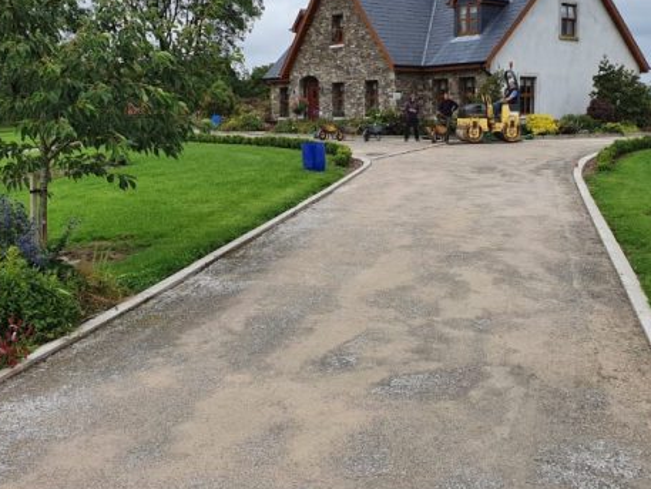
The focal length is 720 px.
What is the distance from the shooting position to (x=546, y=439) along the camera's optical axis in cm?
539

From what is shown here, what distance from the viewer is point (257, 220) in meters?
13.7

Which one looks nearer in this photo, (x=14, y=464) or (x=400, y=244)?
(x=14, y=464)

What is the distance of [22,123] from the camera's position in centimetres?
922

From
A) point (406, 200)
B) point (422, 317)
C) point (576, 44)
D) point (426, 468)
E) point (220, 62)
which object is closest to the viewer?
point (426, 468)

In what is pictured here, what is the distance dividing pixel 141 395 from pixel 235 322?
1.90 metres

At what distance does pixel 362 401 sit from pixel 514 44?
2873 centimetres

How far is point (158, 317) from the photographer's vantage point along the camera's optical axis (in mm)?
8689

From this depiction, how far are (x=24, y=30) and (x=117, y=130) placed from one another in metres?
1.66

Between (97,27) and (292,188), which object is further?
(292,188)

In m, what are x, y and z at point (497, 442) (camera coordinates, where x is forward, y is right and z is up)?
(5.37, 1.28, -1.45)

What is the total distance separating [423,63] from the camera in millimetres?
33722

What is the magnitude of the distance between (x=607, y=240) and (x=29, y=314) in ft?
27.4

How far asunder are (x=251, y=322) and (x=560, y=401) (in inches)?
143

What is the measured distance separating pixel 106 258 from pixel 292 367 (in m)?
5.28

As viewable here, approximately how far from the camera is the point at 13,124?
9.44 metres

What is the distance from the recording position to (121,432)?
5.89 meters

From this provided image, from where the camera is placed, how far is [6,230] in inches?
354

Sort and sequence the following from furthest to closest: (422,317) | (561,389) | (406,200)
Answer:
(406,200)
(422,317)
(561,389)

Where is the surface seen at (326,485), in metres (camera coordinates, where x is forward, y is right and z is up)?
(4.90, 0.02, -1.57)

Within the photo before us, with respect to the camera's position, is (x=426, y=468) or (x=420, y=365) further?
(x=420, y=365)

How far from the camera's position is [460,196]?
15.9 m

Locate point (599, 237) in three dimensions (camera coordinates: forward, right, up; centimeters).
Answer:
(1172, 455, 11)
